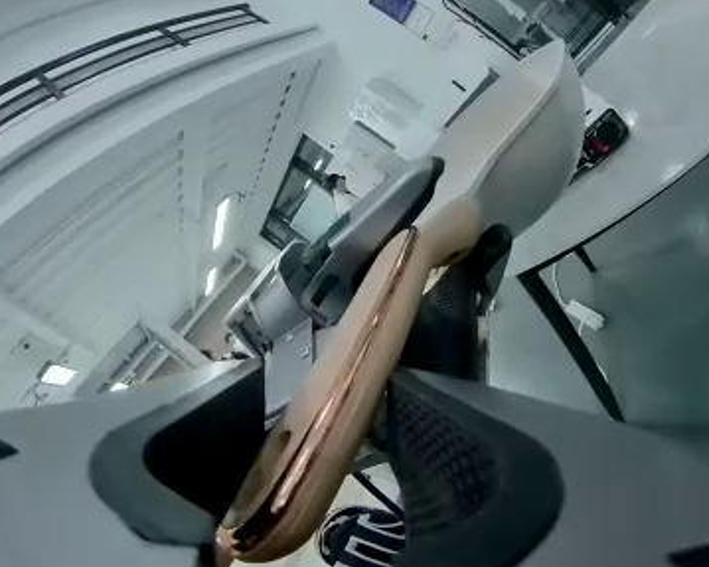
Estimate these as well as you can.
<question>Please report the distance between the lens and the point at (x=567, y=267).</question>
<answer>123.1 cm.</answer>
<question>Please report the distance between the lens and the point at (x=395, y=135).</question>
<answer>278.7 cm.</answer>
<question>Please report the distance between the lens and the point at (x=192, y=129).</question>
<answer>186.2 cm.</answer>
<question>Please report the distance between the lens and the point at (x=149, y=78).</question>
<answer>124.8 cm.</answer>
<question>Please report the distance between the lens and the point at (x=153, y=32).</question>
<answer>166.3 cm.</answer>
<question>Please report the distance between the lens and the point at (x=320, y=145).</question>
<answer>352.5 cm.</answer>
